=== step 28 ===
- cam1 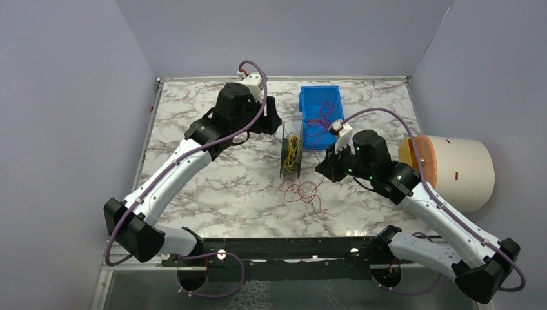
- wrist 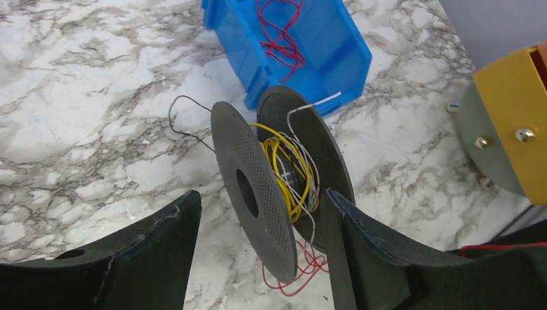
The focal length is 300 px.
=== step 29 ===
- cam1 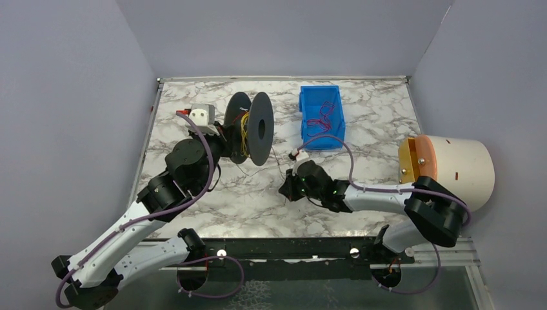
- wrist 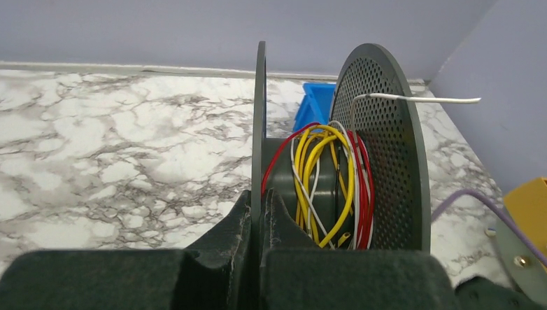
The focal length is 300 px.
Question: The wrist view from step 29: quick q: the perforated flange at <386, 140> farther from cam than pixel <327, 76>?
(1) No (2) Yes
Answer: 1

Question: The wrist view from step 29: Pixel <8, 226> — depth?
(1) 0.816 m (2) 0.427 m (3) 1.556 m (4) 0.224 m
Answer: 2

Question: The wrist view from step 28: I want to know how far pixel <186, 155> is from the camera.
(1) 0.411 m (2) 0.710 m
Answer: 1

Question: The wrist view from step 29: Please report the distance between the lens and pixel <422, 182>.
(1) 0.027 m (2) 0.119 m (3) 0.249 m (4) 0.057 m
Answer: 2

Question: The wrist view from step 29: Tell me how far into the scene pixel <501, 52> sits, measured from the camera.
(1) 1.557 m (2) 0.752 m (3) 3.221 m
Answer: 2

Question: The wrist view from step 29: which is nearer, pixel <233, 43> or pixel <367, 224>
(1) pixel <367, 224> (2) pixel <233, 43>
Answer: 1

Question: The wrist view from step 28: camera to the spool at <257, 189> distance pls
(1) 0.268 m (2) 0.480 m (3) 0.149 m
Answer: 1

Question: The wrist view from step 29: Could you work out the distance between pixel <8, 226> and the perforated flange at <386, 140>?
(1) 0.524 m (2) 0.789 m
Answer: 1

